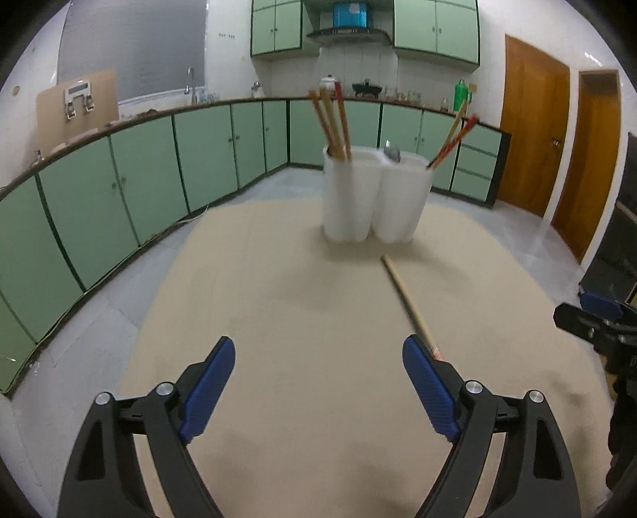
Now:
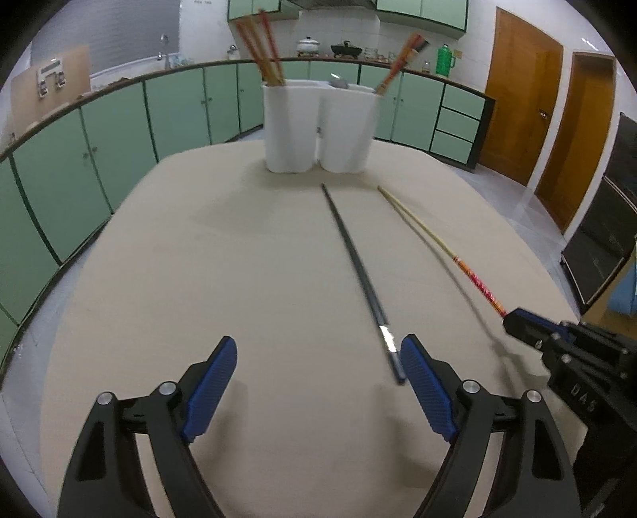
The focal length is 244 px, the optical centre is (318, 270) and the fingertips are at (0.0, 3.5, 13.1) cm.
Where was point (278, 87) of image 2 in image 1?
[343, 163]
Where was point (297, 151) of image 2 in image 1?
[357, 222]
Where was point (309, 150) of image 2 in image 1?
[367, 221]
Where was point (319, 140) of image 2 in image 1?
[376, 211]
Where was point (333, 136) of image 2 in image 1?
[389, 209]
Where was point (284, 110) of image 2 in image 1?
[348, 186]
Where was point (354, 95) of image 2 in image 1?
[411, 172]
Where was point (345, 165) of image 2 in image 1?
[397, 235]
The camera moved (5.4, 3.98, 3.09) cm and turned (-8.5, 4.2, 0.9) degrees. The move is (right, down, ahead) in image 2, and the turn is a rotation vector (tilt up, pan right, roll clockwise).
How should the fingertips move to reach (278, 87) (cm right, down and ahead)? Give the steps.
Match in image 1: (343, 163)
Lens distortion: too large to triangulate
Estimated depth ≈ 21.0 cm
Right of the camera ≈ -4.4 cm
Down from the camera ≈ -20.2 cm
From the fingertips = (right, down, depth) - fingertips = (-4.4, -20.2, 21.0) - (0.0, 3.5, 13.1) = (-4.4, -23.7, 7.9) cm
Between the fingers? no
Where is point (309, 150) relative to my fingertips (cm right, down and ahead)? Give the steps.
Match in image 1: (367, 221)
Lens distortion: too large to triangulate
Estimated depth ≈ 29.0 cm
Right of the camera ≈ -1.2 cm
Down from the camera ≈ -15.7 cm
From the fingertips = (right, down, depth) - fingertips = (-1.2, -15.7, 29.0) - (0.0, 3.5, 13.1) = (-1.2, -19.2, 15.9) cm
Between the fingers? no
